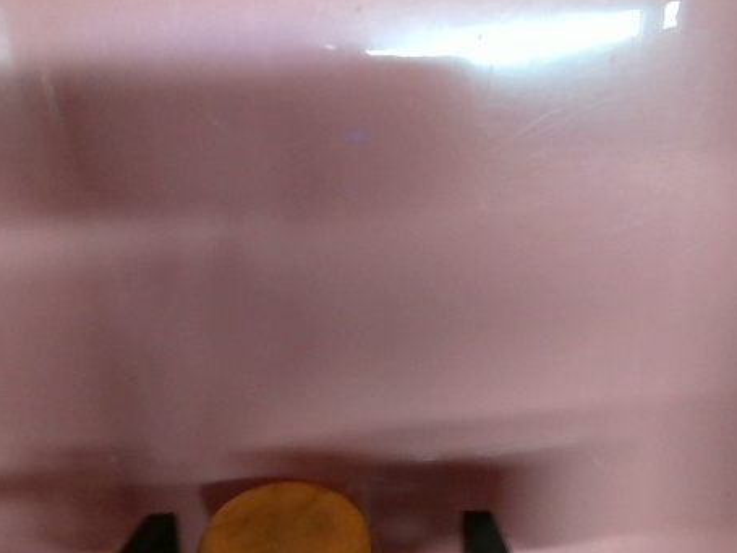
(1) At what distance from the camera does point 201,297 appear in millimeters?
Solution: 142 mm
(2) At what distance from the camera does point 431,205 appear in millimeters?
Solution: 135 mm
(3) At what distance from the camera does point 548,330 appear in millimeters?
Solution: 144 mm
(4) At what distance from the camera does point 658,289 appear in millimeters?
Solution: 140 mm
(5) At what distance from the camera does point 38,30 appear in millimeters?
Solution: 125 mm
